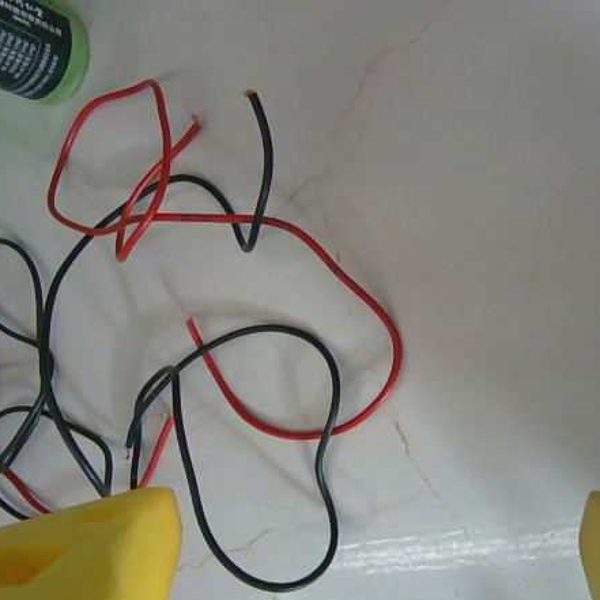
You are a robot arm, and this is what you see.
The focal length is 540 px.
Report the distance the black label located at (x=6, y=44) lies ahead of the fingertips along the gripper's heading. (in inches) About 7.8 in, forward only.
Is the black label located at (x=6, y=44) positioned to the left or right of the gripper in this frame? Easy: left.
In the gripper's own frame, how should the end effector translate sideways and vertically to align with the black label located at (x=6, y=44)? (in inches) It's 6.6 in to the left and 3.1 in up.
